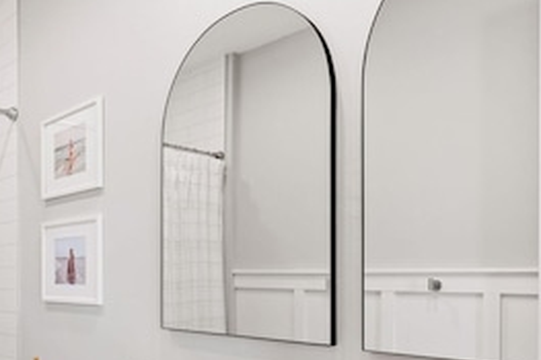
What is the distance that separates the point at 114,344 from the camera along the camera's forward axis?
1948mm

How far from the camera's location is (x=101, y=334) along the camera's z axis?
2.00m

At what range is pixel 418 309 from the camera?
129cm

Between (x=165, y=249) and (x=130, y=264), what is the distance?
0.67 feet

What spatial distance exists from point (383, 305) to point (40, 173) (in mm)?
1622

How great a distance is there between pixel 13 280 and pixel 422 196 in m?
1.90

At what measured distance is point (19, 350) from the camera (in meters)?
2.39

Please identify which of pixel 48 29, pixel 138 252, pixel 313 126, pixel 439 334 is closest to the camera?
pixel 439 334

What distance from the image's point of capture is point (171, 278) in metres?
1.78

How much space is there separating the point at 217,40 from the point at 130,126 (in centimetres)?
45

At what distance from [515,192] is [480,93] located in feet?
0.67

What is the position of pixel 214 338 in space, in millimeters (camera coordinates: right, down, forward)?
(-160, 455, 1659)

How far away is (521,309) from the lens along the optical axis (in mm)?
1177

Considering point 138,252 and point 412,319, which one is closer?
point 412,319

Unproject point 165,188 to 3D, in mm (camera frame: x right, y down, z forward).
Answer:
(-333, 26, 1840)

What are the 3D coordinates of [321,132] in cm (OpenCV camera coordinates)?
(11, -10, 151)

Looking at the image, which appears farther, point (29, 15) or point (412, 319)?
point (29, 15)

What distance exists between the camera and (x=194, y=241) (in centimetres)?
174

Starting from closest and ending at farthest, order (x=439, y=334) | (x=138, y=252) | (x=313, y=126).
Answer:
(x=439, y=334) → (x=313, y=126) → (x=138, y=252)

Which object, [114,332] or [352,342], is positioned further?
[114,332]

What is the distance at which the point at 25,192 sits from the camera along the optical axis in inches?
97.4

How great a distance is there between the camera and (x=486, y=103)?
50.1 inches

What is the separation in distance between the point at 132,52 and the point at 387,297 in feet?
4.00
